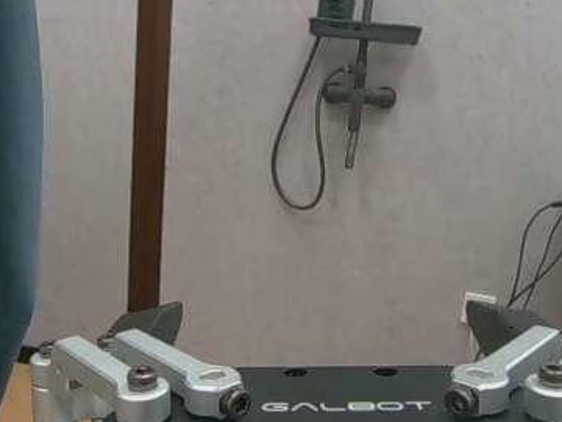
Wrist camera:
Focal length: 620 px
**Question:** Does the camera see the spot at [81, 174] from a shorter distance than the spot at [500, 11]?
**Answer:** no

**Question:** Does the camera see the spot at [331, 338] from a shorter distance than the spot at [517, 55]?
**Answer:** no

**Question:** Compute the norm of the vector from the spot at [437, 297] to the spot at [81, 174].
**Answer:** ~4 feet

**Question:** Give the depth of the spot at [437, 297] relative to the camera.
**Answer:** ~6 feet

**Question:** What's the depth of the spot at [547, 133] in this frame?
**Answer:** ~5 feet

